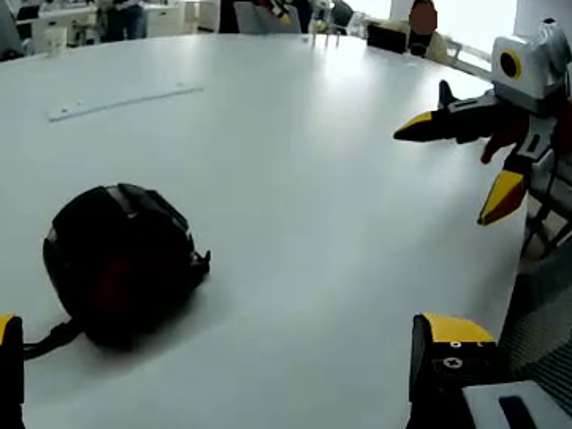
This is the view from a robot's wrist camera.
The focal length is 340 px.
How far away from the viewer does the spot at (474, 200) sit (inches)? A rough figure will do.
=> 16 in
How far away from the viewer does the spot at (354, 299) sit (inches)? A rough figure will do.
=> 10 in
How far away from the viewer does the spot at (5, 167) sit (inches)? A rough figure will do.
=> 11 in
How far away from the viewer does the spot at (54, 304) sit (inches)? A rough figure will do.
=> 7 in
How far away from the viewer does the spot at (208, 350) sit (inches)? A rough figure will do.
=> 8 in
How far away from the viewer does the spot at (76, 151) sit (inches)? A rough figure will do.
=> 14 in
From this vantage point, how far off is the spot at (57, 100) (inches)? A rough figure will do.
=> 18 in
